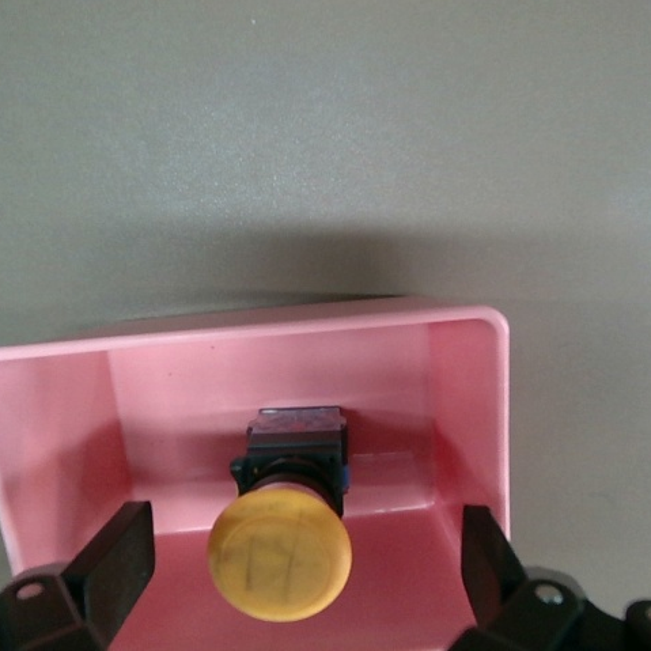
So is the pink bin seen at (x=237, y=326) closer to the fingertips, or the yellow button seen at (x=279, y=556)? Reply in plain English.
Pretty sure it's the yellow button.
